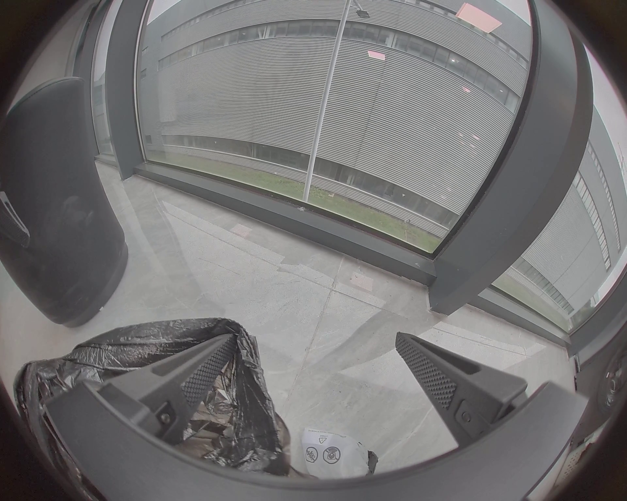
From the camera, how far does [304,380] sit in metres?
0.231

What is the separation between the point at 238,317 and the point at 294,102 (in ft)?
1.803

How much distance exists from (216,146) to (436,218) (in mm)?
732

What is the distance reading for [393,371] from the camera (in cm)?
25.7

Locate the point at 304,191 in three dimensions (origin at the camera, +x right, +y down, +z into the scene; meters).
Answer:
(-0.027, -0.172, 0.480)

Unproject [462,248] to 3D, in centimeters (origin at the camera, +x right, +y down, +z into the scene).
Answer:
(37.0, -0.5, 33.5)

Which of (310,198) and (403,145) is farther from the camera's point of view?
(310,198)

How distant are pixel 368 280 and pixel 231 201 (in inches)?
18.21

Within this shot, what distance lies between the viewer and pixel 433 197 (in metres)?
0.364

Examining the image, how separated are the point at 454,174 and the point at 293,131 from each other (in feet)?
1.403

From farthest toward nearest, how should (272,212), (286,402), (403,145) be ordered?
(272,212), (403,145), (286,402)

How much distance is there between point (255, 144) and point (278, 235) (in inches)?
11.41

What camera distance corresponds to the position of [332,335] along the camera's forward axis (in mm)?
296

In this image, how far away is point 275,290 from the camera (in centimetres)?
34.0

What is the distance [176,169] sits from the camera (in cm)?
57.6

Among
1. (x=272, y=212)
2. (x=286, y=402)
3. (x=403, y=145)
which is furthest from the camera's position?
(x=272, y=212)

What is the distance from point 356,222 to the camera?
0.472 m

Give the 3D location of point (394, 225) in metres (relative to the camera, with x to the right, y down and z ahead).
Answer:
(0.223, -0.069, 0.436)

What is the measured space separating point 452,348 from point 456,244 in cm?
26.3

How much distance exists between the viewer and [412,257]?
432mm

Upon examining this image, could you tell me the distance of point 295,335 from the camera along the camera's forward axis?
28.4cm

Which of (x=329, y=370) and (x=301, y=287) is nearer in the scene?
(x=329, y=370)

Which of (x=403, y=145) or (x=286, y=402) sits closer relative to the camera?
(x=286, y=402)
